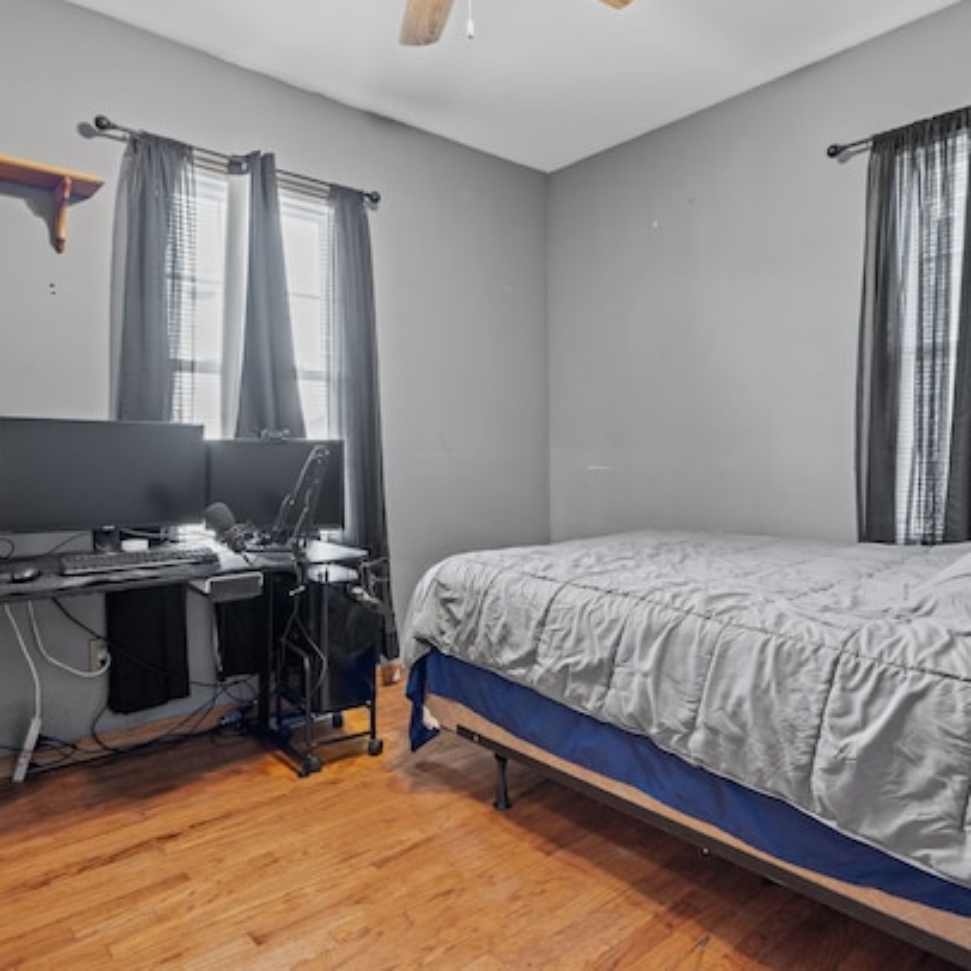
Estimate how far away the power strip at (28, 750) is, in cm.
252.0
